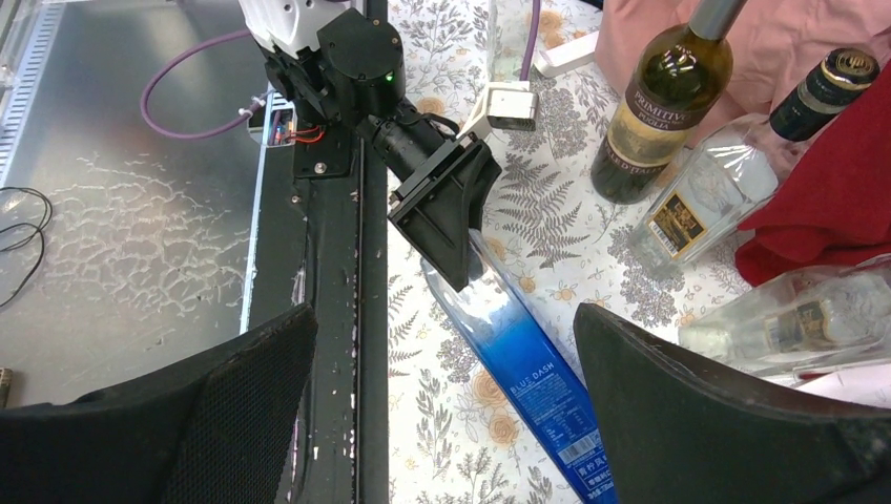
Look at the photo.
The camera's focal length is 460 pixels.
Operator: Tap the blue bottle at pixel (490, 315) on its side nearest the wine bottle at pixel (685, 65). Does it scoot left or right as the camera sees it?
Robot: left
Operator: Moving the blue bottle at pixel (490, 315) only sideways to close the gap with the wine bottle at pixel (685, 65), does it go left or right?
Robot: right
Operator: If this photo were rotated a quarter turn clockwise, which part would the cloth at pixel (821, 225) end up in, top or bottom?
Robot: bottom
